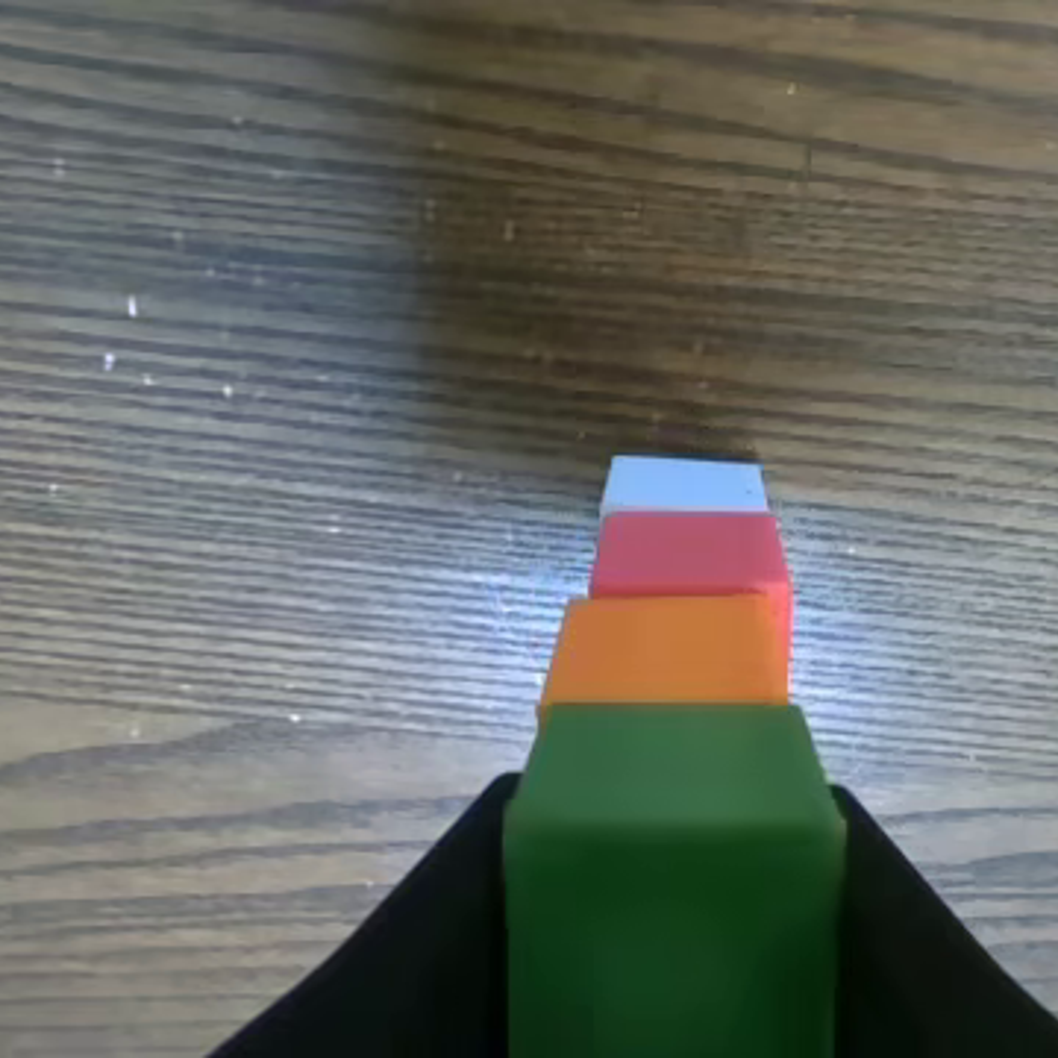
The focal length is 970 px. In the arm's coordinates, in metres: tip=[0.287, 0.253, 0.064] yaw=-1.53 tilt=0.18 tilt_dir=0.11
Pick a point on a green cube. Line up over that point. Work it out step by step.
Green cube: at (671, 839)
Spot straight below the gripper: (668, 834)
Offset right in the image ≈ 0.001 m
Offset up in the image ≈ 0.014 m
Image right, in the arm's axes = (cos(yaw), sin(yaw)) = (cos(-1.53), sin(-1.53)) = (0.041, -0.999)
Image up, in the arm's axes = (-sin(yaw), cos(yaw)) = (0.999, 0.041)
Move = offset right × image right + offset up × image up = 0.001 × (0.041, -0.999) + 0.014 × (0.999, 0.041) = (0.014, 0.000) m
New position = tip + move = (0.287, 0.253) + (0.014, 0.000) = (0.301, 0.253) m
Distance to move = √(0.014² + 0.000²) = 0.014 m
Lined up to begin with (within 0.02 m)? 0.014 < 0.02, so yes
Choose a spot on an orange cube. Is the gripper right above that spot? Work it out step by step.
Orange cube: at (668, 653)
Spot straight below the gripper: (668, 834)
Offset right in the image ≈ 0.000 m
Offset up in the image ≈ 0.016 m
Image right, in the arm's axes = (cos(yaw), sin(yaw)) = (cos(-1.53), sin(-1.53)) = (0.041, -0.999)
Image up, in the arm's axes = (-sin(yaw), cos(yaw)) = (0.999, 0.041)
Move = offset right × image right + offset up × image up = 0.000 × (0.041, -0.999) + 0.016 × (0.999, 0.041) = (0.016, 0.001) m
New position = tip + move = (0.287, 0.253) + (0.016, 0.001) = (0.303, 0.254) m
Distance to move = √(0.016² + 0.001²) = 0.016 m
Lined up (within 0.02 m)? 0.016 < 0.02, so yes
